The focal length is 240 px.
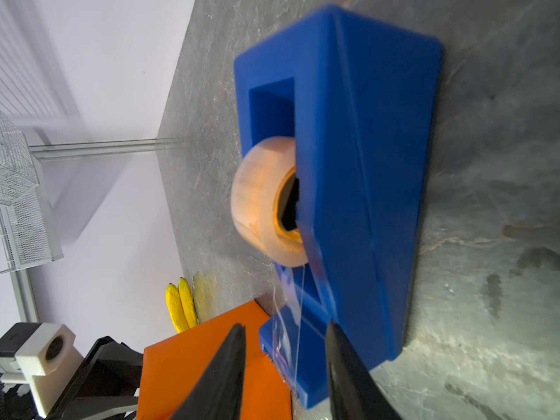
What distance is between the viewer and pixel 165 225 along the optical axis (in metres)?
0.820

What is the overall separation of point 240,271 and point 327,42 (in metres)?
0.311

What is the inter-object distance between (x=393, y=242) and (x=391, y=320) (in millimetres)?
41

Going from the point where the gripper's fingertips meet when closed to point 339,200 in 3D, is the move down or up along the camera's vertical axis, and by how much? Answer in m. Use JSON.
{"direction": "up", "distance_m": 0.051}

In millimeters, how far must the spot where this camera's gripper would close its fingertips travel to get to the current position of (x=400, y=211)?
68

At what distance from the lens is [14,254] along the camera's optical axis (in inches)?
21.52

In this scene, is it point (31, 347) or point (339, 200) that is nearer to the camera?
point (339, 200)

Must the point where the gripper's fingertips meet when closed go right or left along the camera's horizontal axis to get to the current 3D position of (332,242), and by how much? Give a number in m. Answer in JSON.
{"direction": "right", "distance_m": 0.017}

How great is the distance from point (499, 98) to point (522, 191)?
32 mm

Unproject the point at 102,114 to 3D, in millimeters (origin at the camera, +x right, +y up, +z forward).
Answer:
(-436, 220, 581)

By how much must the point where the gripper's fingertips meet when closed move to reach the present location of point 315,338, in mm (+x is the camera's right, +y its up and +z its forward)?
(17, -12, 23)

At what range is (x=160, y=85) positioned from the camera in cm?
49.7

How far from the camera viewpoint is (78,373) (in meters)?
0.269

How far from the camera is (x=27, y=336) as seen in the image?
22.4 cm

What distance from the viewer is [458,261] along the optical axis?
0.104m

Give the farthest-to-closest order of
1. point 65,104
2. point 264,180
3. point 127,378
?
point 65,104 > point 127,378 > point 264,180

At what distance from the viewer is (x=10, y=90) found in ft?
1.429

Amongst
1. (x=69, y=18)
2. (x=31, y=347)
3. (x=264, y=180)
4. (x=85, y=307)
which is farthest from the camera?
(x=85, y=307)

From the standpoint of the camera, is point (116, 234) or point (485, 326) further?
point (116, 234)

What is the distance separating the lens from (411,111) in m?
0.085

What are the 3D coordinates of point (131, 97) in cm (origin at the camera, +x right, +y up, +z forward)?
(-33.4, 23.8, 53.0)

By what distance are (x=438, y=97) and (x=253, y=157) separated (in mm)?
82

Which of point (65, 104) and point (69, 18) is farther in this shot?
point (65, 104)

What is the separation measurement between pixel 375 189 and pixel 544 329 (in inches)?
3.08

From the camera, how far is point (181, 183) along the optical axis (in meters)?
0.553

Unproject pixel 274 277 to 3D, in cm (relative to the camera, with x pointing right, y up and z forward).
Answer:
(-0.6, -6.7, 25.4)

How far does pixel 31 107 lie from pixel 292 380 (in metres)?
0.707
